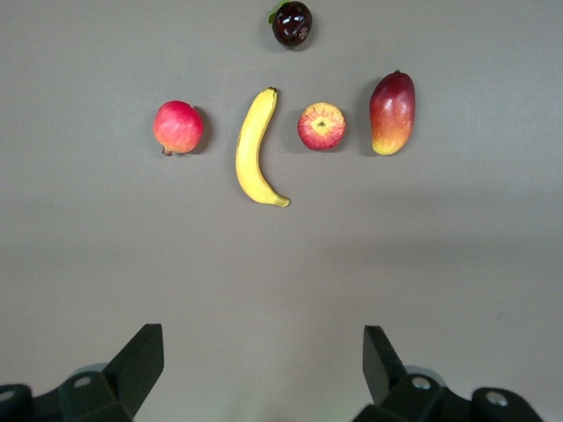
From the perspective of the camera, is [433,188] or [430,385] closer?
[430,385]

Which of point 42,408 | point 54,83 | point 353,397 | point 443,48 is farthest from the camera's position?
point 353,397

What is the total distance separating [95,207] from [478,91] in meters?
0.677

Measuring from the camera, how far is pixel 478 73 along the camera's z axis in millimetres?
529

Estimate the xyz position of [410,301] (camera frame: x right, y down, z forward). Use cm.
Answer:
(22.5, 15.4, 60.6)

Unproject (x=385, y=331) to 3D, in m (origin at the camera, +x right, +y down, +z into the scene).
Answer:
(0.185, 0.214, 0.620)

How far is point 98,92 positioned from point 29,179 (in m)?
0.209

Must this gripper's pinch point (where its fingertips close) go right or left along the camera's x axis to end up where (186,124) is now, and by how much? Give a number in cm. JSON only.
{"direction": "left", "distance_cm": 13.6}

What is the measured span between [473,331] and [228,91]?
59.9 centimetres

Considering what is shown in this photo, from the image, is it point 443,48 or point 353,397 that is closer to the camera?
point 443,48

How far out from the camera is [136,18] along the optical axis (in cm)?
54.8

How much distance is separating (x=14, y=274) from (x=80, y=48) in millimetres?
440

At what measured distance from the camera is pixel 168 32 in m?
0.549

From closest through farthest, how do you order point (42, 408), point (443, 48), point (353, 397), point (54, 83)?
point (42, 408) → point (443, 48) → point (54, 83) → point (353, 397)

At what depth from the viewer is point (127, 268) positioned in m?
0.632

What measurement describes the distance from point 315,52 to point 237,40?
0.126 metres

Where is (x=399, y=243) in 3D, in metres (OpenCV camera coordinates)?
(0.200, 0.050, 0.588)

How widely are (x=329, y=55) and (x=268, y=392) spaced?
61.9cm

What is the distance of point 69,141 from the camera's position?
1.949 ft

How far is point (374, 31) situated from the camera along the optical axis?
20.79 inches

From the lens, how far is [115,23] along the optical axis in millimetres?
552

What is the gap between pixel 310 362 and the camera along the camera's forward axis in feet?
2.105

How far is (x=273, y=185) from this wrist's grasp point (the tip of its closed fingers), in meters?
0.436

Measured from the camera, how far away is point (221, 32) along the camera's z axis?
0.544 m

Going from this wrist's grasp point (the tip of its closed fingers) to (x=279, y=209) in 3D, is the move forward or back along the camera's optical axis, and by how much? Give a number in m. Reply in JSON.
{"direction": "forward", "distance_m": 0.428}

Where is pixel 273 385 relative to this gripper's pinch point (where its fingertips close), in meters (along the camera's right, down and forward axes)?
(-0.011, 0.268, 0.491)

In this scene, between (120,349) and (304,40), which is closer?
(304,40)
